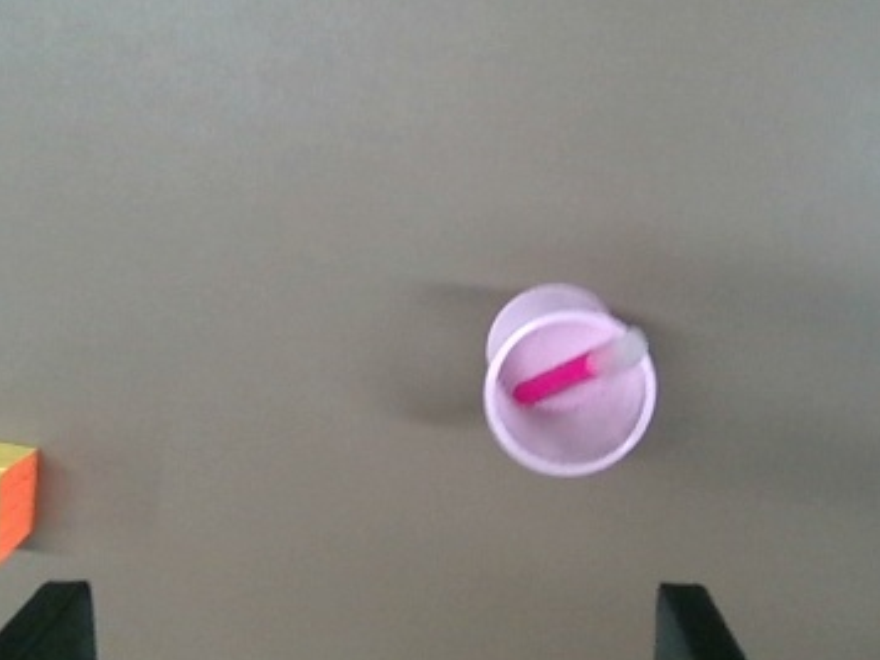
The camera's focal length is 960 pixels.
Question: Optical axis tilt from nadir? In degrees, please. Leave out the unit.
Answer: 12

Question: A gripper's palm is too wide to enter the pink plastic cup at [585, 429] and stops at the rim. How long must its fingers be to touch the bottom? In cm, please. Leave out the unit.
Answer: 9.1

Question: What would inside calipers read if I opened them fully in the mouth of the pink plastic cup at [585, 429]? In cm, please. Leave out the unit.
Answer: 8.3

